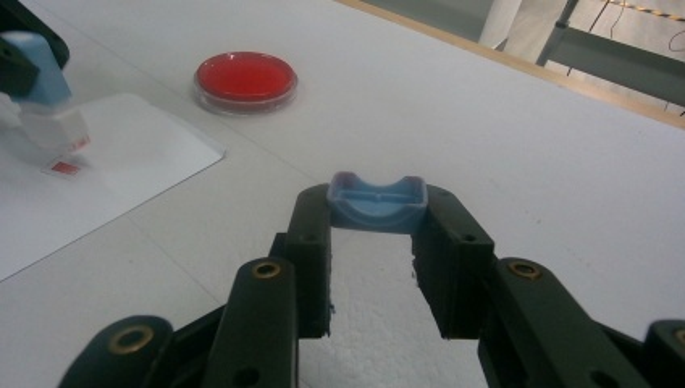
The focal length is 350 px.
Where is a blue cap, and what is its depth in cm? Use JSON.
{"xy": [50, 92], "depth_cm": 16.8}
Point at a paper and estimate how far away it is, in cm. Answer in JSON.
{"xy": [67, 193], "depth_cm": 18.8}
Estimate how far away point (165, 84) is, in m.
0.278
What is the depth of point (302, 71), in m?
0.323
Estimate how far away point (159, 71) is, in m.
0.292
